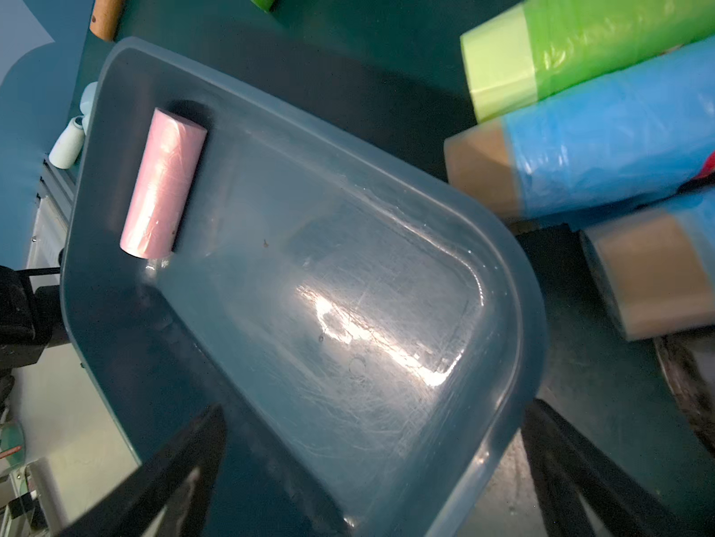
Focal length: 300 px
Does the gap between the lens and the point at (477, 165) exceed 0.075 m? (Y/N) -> Y
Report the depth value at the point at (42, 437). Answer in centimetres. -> 52.3
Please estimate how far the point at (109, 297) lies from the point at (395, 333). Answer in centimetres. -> 29.8
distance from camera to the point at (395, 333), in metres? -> 0.197
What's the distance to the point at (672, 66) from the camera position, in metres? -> 0.103
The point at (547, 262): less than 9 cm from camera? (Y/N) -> N
